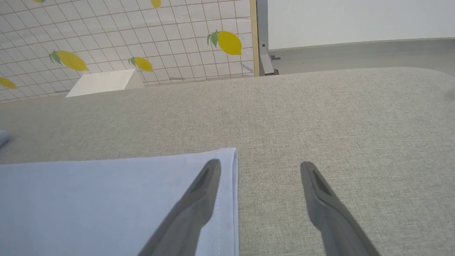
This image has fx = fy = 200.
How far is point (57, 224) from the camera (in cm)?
16.7
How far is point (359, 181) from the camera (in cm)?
18.1
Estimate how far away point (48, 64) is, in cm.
65.7
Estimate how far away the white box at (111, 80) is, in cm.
65.7
